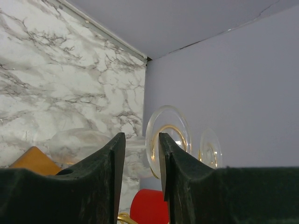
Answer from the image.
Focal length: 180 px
measured depth of pixel (231, 151) (centimeters): 50
pixel (274, 62) / pixel (231, 151) distance (centimeters): 26
pixel (274, 62) z distance from camera (centimeters): 47
more remote of pixel (286, 28) and pixel (206, 38): pixel (206, 38)
camera range to pixel (235, 78) (centimeters): 53
